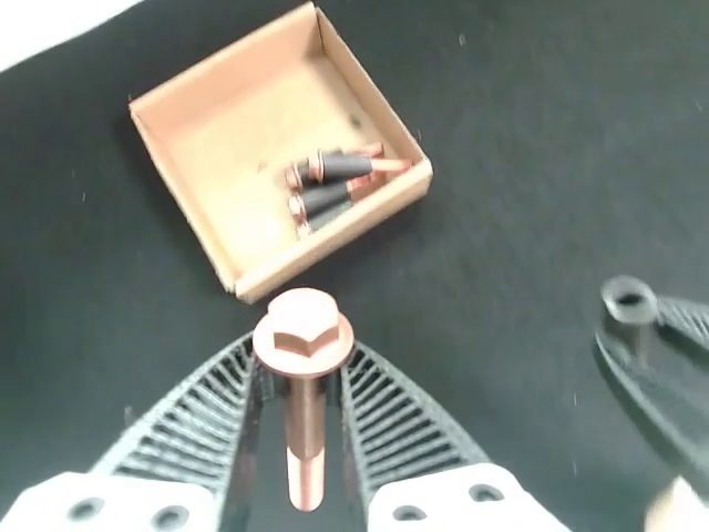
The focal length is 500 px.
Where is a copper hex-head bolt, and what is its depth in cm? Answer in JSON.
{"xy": [304, 338], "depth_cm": 10.7}
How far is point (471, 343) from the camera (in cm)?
34.1
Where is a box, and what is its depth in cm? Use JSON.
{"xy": [286, 93], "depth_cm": 39.0}
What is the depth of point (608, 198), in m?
0.362
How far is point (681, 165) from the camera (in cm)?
36.6
